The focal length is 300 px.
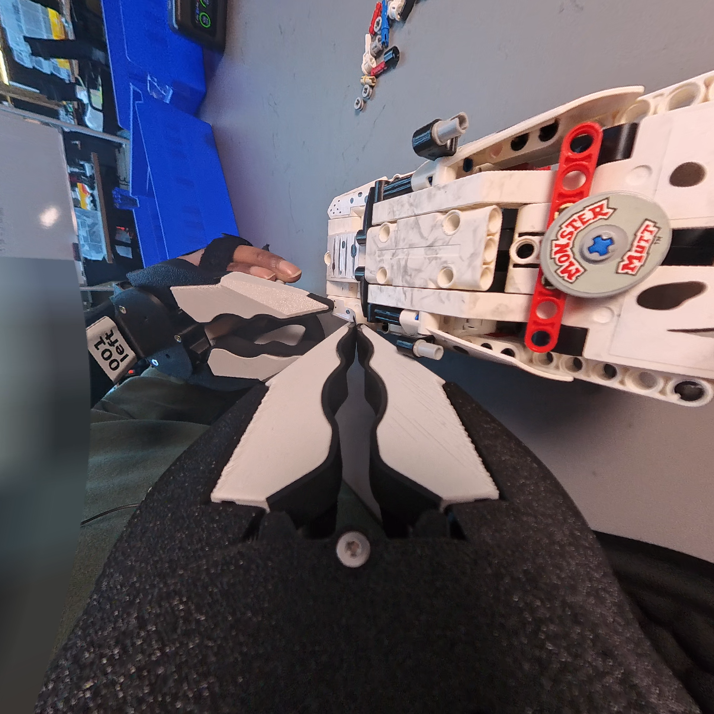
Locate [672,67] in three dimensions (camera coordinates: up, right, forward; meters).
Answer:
(0.107, 0.117, 0.111)

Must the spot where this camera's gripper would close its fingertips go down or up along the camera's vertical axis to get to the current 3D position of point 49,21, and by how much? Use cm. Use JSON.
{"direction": "up", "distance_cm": 380.9}

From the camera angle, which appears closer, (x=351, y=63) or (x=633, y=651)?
(x=633, y=651)

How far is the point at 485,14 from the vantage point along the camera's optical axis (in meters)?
0.157

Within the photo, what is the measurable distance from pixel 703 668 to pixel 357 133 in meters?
0.344

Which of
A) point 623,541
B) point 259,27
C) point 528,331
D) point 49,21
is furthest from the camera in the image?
point 49,21

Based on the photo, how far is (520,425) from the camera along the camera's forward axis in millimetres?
169

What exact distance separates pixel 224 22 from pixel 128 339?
45.4cm

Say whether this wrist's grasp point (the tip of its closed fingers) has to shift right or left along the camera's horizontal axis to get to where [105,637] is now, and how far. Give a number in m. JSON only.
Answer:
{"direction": "left", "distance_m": 0.038}

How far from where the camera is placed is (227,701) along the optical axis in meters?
0.037

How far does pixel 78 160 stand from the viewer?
7.010 ft

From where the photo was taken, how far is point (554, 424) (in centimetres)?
15.6

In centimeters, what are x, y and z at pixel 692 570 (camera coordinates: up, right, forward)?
(-8.3, 13.1, 11.7)

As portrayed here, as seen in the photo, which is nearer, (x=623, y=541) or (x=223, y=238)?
(x=623, y=541)

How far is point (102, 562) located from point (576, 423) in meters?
0.306

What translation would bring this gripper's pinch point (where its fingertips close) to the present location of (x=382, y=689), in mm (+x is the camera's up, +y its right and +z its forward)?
(-57, 3, -115)

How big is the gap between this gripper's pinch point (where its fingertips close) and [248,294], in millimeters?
66

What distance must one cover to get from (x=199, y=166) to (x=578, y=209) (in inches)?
20.71

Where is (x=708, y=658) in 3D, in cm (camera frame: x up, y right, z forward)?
(-11.0, 12.8, 10.9)

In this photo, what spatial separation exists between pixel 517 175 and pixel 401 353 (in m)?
0.062

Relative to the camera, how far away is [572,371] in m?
0.084

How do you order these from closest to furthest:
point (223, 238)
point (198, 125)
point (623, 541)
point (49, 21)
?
point (623, 541) → point (223, 238) → point (198, 125) → point (49, 21)

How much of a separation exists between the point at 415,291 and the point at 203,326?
0.566ft

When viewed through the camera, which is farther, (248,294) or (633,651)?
(248,294)

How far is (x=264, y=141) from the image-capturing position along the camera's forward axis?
355 millimetres

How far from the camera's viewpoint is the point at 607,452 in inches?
5.53

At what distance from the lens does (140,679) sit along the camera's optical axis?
3.9 cm
